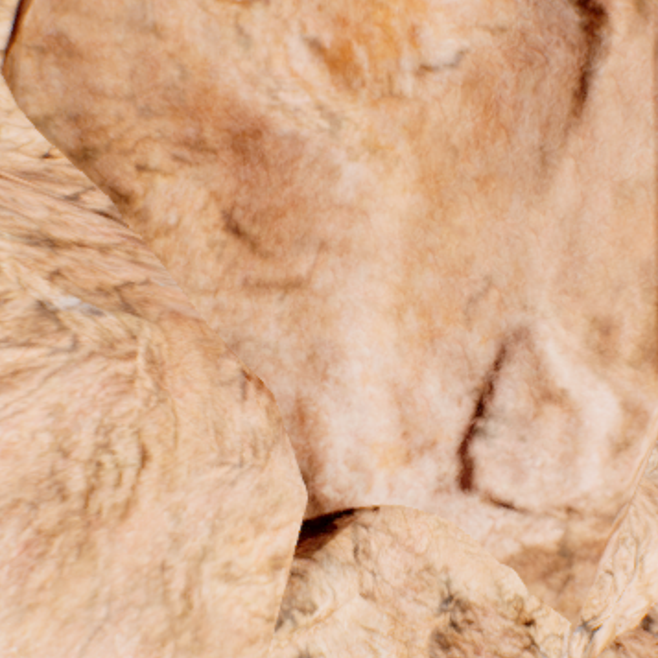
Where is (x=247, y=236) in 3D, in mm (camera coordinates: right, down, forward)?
(-540, -649, 4288)

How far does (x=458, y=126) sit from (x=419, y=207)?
57 cm

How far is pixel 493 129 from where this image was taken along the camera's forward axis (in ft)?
12.0

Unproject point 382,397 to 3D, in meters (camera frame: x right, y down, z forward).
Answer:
(0.38, 0.45, 3.90)

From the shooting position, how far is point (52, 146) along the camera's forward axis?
16.4 ft

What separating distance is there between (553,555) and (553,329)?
157 centimetres

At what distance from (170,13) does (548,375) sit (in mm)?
3673

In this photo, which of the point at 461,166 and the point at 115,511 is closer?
the point at 115,511

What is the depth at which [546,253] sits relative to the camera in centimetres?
364

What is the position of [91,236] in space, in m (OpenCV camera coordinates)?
(-1.54, -0.61, 4.17)

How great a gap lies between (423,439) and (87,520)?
2.11 metres

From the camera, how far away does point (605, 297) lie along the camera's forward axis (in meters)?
3.54

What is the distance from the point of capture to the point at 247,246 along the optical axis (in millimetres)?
4278

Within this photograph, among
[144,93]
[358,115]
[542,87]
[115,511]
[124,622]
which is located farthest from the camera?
[144,93]

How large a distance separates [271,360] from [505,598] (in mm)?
2282

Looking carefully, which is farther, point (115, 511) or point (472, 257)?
point (472, 257)

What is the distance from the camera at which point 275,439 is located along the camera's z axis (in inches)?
120

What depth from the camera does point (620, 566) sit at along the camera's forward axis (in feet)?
13.6

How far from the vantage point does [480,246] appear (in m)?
3.73

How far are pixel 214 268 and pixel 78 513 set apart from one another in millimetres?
2250

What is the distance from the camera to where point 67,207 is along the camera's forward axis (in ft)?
14.6

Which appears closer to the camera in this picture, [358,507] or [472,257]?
[472,257]

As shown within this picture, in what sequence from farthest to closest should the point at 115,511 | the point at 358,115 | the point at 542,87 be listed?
1. the point at 358,115
2. the point at 542,87
3. the point at 115,511
